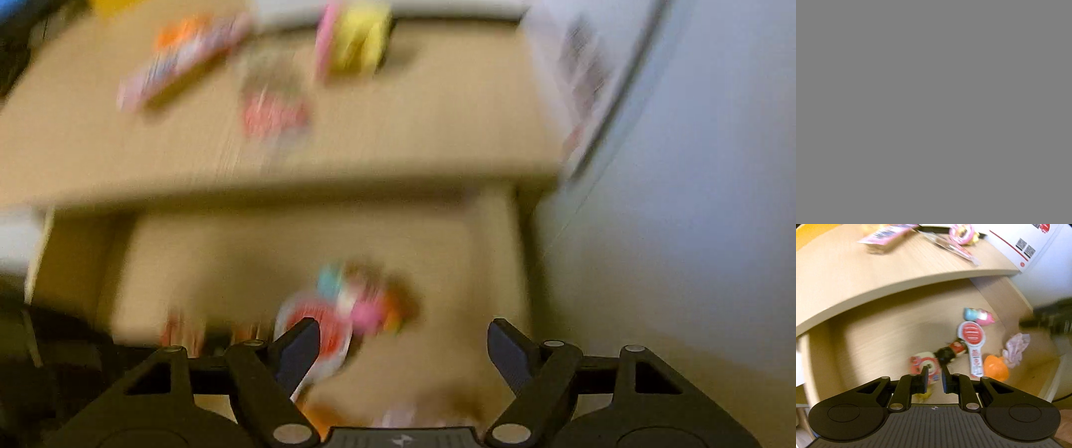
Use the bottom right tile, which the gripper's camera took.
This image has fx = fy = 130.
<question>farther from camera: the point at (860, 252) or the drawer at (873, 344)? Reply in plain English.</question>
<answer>The drawer at (873, 344), by depth.</answer>
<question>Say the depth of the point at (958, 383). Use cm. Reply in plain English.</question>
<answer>The camera is 9.4 centimeters from the point at (958, 383).</answer>
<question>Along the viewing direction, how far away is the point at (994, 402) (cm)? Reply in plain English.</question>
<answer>That's 5.7 centimeters.</answer>
